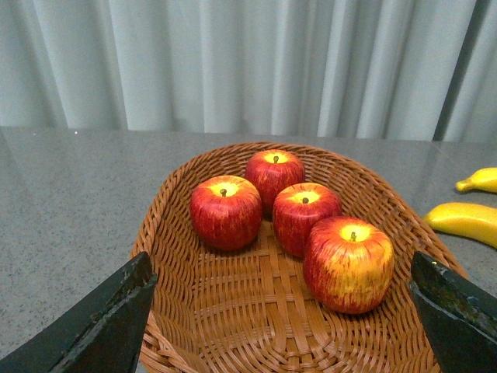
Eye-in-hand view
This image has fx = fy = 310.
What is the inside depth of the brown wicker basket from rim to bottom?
roughly 2.3 in
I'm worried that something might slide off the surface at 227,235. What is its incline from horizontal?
roughly 85°
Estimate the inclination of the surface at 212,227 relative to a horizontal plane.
roughly 87°
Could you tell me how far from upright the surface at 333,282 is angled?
roughly 8°
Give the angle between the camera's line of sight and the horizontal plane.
roughly 29°
